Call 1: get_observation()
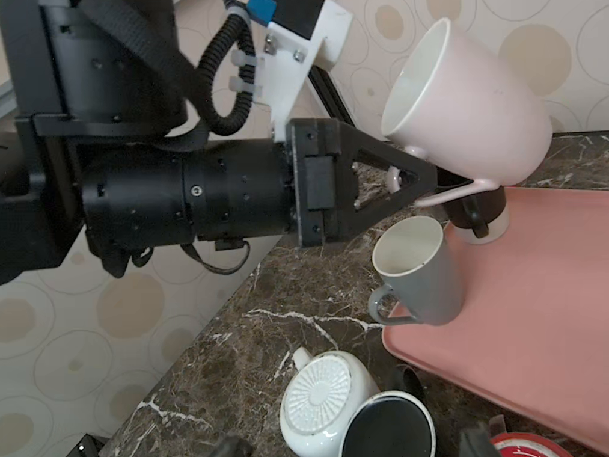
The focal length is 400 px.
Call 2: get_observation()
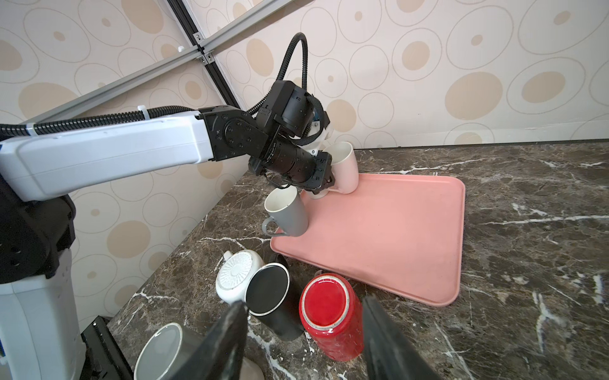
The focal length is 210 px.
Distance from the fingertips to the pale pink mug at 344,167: 39.6 cm.
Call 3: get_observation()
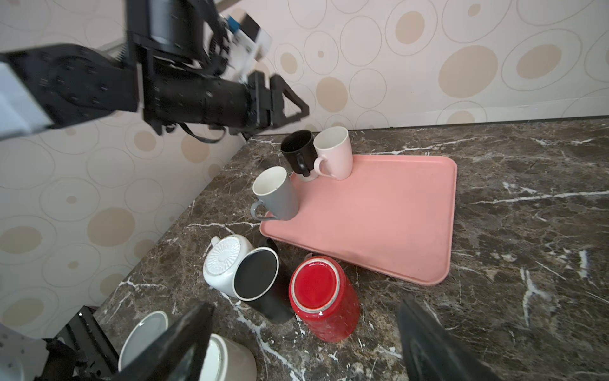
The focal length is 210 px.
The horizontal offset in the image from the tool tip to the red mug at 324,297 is 2.6 cm right.
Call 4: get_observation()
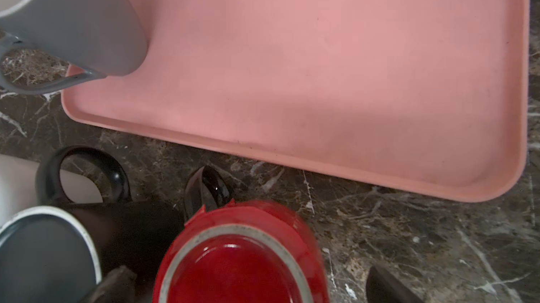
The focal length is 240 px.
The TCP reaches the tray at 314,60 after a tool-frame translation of 5.5 cm right, 5.5 cm up and 15.1 cm forward.
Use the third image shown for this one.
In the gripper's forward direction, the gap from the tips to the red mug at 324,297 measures 12.5 cm.
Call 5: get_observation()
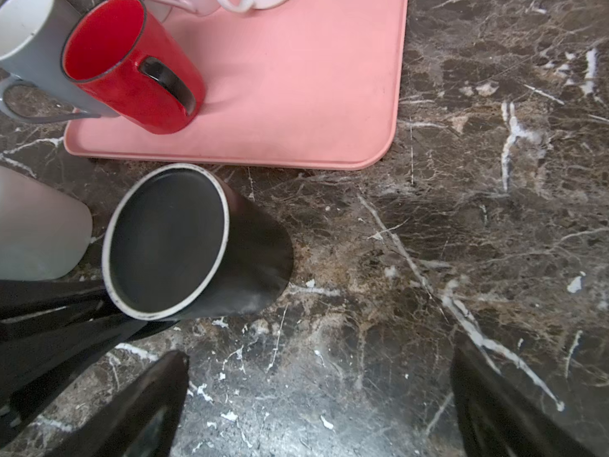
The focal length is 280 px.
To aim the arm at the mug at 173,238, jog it 7.8 cm left and 0.6 cm up.
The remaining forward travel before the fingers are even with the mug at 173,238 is 6.3 cm.
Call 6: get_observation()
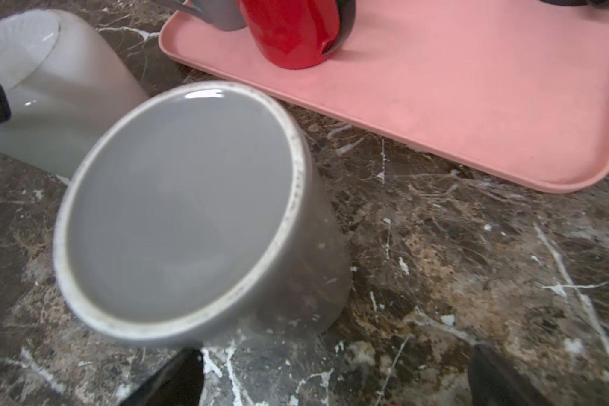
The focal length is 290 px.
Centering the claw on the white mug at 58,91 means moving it 15.5 cm left and 6.7 cm up.
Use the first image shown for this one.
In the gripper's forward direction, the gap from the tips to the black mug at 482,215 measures 34.4 cm.
